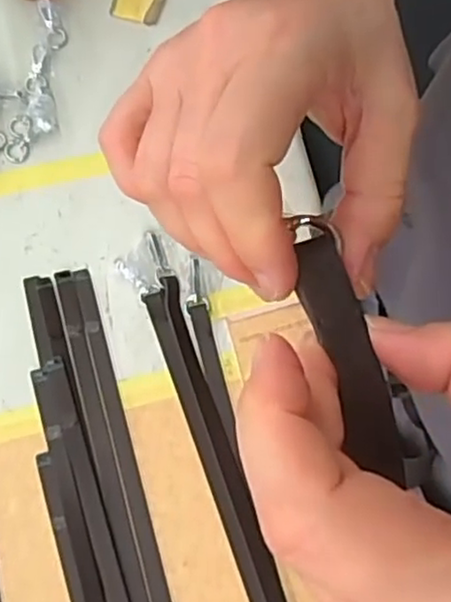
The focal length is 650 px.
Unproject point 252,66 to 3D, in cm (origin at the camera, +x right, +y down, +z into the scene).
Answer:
(0.8, -6.7, 17.9)

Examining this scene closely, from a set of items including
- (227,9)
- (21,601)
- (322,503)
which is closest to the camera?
(322,503)

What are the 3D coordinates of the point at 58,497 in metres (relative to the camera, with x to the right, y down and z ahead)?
(-0.141, 0.159, 0.566)

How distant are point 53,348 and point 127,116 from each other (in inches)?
15.50

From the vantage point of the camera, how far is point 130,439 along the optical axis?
58.1cm

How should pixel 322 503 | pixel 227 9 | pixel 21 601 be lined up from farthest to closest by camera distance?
pixel 21 601, pixel 227 9, pixel 322 503

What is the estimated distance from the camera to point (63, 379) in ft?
1.883

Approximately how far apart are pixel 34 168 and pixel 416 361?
50.0cm

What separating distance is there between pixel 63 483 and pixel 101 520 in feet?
0.142

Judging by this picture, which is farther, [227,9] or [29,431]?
[29,431]

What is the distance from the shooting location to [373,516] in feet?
0.472

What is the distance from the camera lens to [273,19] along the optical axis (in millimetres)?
182

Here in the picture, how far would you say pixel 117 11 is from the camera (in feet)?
2.085

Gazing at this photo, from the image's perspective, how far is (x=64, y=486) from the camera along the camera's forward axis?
566 mm

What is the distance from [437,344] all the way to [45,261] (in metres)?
0.468

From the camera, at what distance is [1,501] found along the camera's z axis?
566mm

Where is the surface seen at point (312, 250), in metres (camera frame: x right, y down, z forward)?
(0.026, -0.017, 0.208)

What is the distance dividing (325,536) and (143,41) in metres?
0.594

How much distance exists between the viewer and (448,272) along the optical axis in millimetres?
259

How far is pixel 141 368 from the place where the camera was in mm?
589

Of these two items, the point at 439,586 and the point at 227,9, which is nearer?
the point at 439,586

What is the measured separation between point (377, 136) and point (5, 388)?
458 mm
